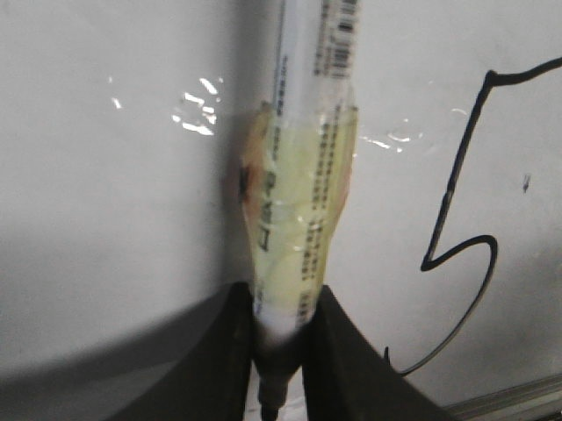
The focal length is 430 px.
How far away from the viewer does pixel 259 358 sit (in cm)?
10.5

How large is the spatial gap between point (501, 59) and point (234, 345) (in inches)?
4.40

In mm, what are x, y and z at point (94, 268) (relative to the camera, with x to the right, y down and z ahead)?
(-45, 18, 105)

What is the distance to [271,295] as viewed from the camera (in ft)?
0.325

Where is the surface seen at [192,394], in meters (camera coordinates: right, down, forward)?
(-0.014, 0.031, 0.067)

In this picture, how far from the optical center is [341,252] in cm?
13.2

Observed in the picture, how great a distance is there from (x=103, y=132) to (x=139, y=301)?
45 mm

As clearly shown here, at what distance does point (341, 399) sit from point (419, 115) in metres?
0.086

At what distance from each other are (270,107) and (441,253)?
3.59 inches

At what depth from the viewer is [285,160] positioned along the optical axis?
90 millimetres

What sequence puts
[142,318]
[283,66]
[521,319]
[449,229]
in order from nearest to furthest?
[283,66] < [142,318] < [449,229] < [521,319]

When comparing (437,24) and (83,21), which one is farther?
(437,24)

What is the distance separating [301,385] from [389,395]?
8.0 centimetres

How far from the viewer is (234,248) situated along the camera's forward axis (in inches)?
4.59

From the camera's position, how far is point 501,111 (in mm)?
137

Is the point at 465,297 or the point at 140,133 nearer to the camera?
the point at 140,133

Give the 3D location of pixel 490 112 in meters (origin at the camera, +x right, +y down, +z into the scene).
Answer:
(0.065, -0.025, 0.136)

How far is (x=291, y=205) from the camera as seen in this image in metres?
0.092

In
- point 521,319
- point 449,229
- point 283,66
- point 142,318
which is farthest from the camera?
point 521,319

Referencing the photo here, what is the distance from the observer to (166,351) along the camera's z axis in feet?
0.391

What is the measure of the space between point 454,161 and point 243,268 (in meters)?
0.074

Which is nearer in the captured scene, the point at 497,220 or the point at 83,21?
the point at 83,21

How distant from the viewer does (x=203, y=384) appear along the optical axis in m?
0.070
